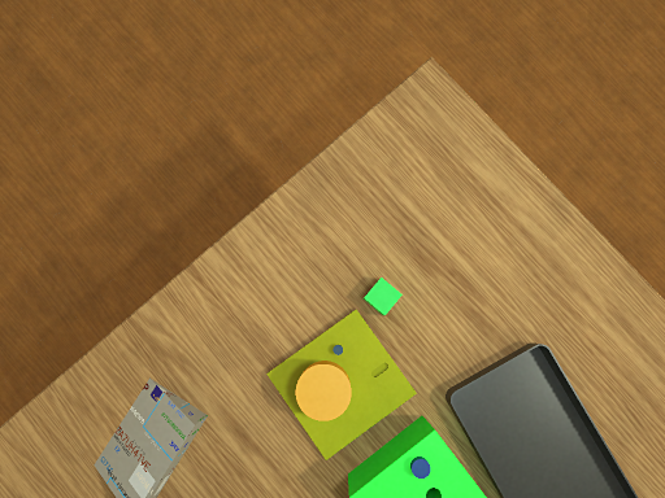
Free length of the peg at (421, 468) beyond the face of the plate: 9 mm
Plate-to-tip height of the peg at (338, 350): 8 mm
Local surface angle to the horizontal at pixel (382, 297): 0 degrees
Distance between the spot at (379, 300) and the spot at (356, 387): 89 mm
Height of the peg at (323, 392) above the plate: 44 mm
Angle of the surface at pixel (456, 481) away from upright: 90 degrees
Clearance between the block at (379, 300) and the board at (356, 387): 13 mm
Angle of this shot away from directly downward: 7 degrees
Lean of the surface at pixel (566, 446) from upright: 90 degrees
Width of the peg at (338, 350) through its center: 10 mm
